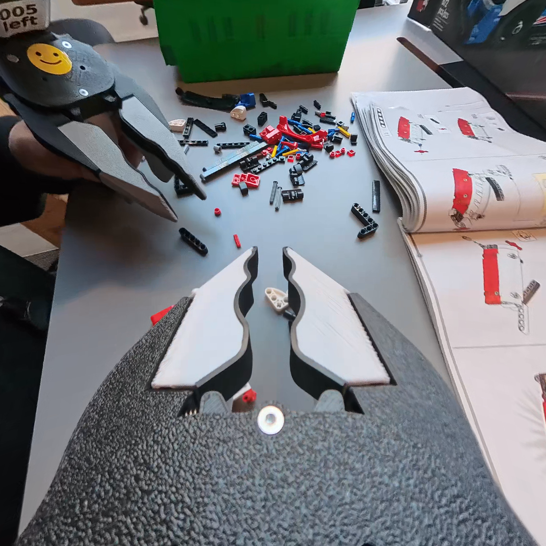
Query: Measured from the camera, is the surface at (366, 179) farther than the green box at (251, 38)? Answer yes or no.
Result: no
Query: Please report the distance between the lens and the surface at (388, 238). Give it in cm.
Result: I'd estimate 24.4 centimetres.
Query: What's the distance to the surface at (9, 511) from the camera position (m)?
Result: Somewhere near 0.160 metres.
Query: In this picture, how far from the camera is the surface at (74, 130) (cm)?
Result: Around 17.8 centimetres.
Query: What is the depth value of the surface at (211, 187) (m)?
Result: Somewhere near 0.280 metres.
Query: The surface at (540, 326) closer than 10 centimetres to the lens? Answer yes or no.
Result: no
